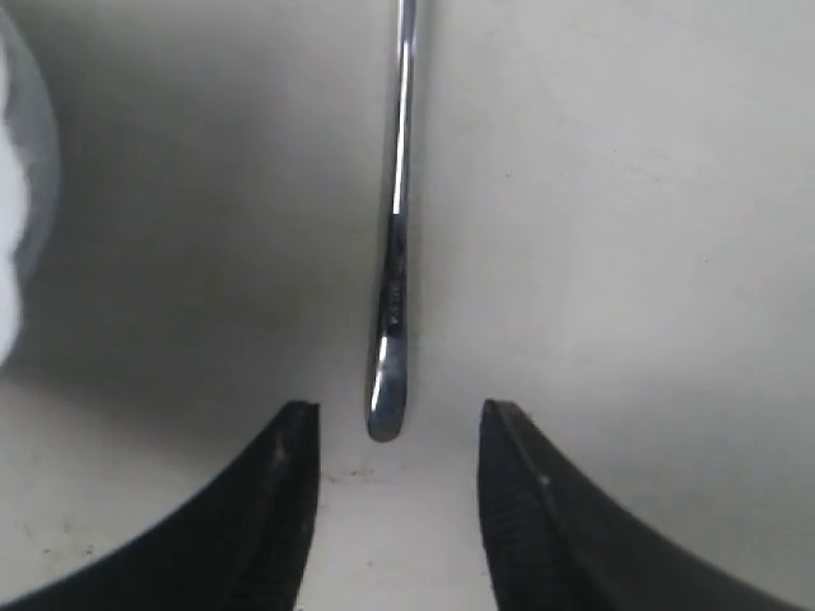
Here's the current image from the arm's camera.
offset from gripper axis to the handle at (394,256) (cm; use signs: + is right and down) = -0.2, -2.2
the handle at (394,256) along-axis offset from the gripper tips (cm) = 5.0
